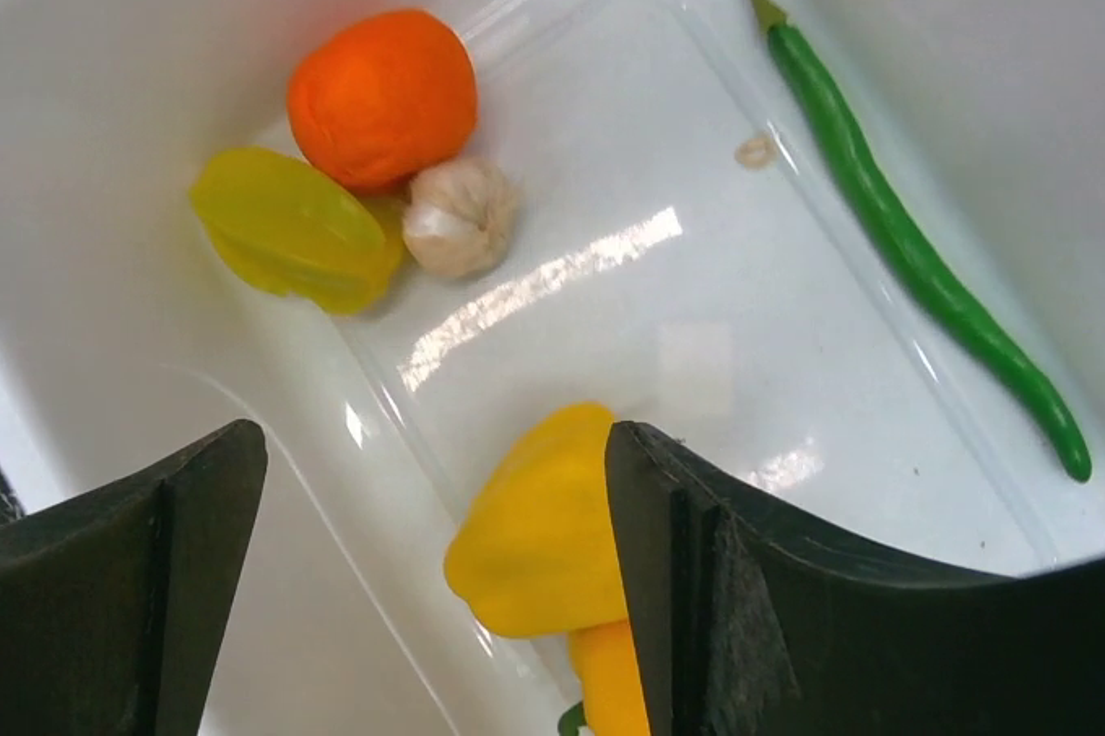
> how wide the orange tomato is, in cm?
7.0 cm
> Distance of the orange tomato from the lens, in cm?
24.6 cm
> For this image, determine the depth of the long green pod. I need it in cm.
26.5 cm
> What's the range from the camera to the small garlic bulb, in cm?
26.7 cm
